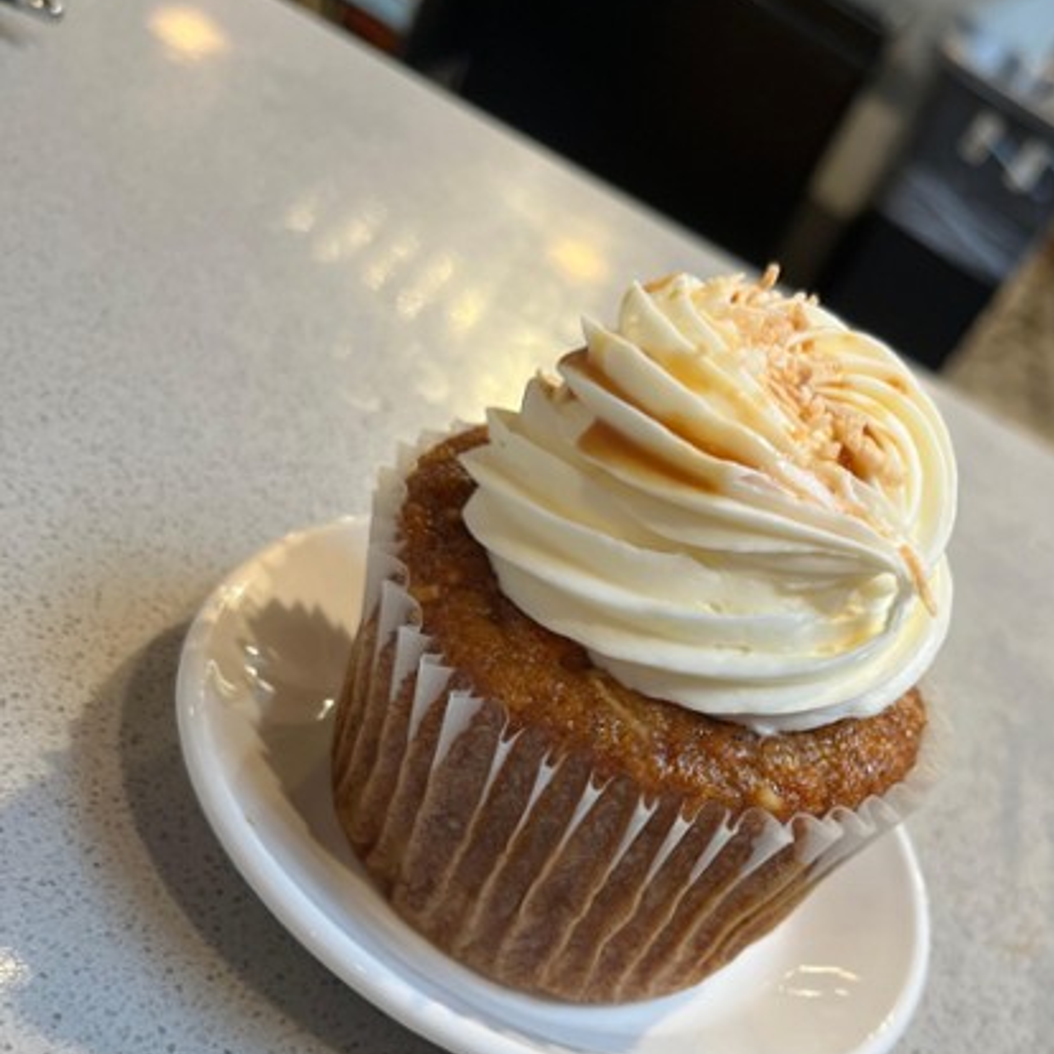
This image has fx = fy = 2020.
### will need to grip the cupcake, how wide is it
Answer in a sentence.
Measured across, the cupcake comes to 8.3 cm.

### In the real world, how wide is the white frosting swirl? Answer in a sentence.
The true width of the white frosting swirl is 6.7 cm.

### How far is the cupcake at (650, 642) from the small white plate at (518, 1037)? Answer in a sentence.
The distance from the cupcake at (650, 642) to the small white plate at (518, 1037) is 5.7 cm.

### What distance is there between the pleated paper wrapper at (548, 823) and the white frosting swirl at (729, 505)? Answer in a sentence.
The 3D distance between the pleated paper wrapper at (548, 823) and the white frosting swirl at (729, 505) comes to 5.0 cm.

